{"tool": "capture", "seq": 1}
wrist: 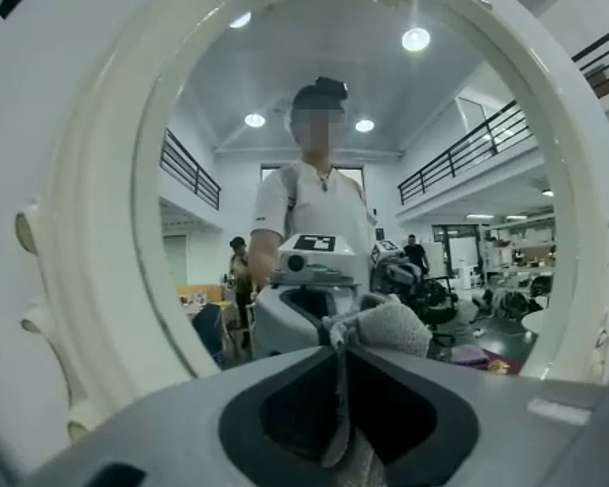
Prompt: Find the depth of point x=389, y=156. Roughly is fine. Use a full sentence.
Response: Seen from the camera, point x=389, y=156 lies at a depth of 6399 mm.

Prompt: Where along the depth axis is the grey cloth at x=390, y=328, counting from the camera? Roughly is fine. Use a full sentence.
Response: The grey cloth at x=390, y=328 appears at a camera distance of 109 mm.

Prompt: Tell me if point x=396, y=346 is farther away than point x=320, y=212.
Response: no

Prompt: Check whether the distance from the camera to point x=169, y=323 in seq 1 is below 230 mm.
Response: yes

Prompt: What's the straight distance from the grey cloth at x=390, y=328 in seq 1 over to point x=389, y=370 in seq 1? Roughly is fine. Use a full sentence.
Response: The distance of the grey cloth at x=390, y=328 in seq 1 from point x=389, y=370 in seq 1 is about 42 mm.

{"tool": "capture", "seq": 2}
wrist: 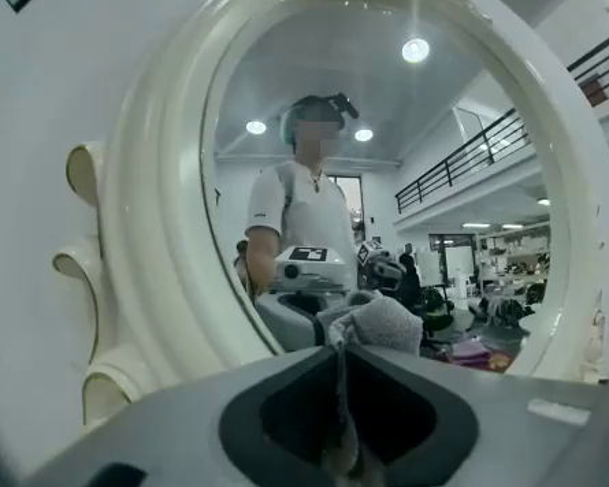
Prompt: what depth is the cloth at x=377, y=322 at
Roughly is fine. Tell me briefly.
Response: The depth of the cloth at x=377, y=322 is 114 mm.

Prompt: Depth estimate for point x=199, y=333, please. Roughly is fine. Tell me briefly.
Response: Along the camera's viewing axis, point x=199, y=333 is 90 mm out.

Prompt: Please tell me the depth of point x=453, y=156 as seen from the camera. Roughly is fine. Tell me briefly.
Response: Looking through the camera, point x=453, y=156 is about 4014 mm away.

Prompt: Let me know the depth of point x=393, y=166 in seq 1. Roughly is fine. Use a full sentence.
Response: Relative to the camera, point x=393, y=166 in seq 1 sits at a depth of 6427 mm.

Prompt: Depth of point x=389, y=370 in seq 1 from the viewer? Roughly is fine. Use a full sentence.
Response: From where the picture was taken, point x=389, y=370 in seq 1 is about 71 mm away.

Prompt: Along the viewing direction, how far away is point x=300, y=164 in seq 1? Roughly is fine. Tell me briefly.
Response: The camera depth at point x=300, y=164 in seq 1 is 632 mm.

